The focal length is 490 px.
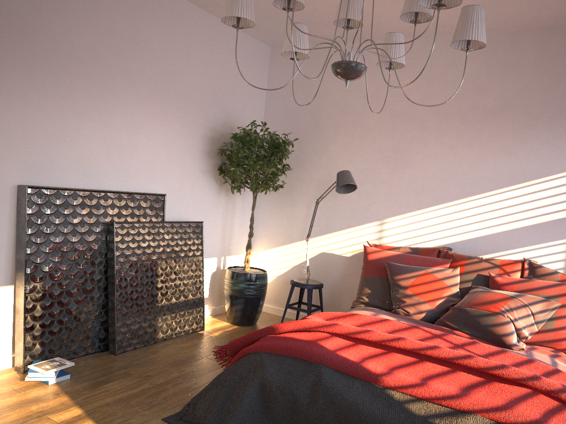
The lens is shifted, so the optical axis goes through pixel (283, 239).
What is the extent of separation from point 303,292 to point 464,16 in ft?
10.8

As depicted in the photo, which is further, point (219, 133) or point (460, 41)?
point (219, 133)

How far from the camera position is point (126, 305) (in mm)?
3797

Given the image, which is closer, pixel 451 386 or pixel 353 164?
pixel 451 386

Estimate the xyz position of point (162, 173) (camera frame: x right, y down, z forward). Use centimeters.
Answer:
(-105, -57, 425)

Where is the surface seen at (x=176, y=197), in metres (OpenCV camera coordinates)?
(-0.97, -0.38, 4.44)

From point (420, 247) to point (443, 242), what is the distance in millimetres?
251

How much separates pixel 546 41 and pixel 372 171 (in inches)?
70.5

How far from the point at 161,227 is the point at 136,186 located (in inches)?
15.5

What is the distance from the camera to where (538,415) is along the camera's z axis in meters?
2.17

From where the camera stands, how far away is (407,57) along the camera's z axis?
4585mm

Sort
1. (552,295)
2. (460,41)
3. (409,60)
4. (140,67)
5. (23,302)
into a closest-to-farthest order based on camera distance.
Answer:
(460,41)
(23,302)
(552,295)
(140,67)
(409,60)

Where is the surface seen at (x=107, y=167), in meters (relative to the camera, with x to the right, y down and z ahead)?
(-1.35, -0.55, 3.76)

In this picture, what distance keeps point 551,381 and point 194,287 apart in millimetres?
2998

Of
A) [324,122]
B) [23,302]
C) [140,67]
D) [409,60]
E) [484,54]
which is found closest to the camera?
[23,302]

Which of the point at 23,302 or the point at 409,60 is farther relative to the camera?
the point at 409,60

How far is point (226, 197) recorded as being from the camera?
5.07 metres

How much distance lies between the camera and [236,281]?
4.74m

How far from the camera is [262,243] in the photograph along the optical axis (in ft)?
18.1

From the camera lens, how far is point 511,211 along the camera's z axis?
13.7 feet

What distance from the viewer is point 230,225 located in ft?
17.1

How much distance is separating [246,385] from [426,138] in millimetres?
2937

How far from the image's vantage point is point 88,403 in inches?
115
